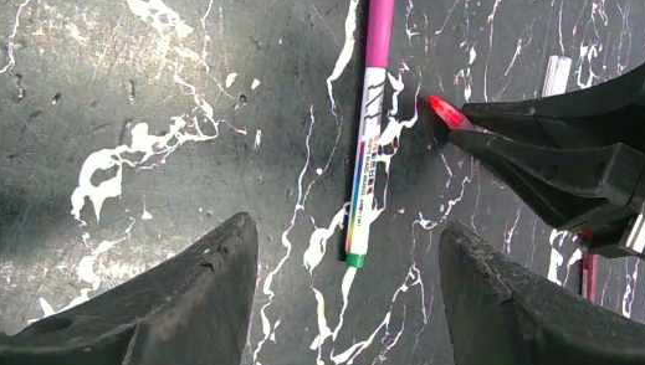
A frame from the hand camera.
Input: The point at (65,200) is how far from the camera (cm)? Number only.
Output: 19.9
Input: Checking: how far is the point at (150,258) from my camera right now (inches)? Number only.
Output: 8.7
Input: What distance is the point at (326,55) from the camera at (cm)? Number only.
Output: 25.2
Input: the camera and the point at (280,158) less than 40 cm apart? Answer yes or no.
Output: Yes.
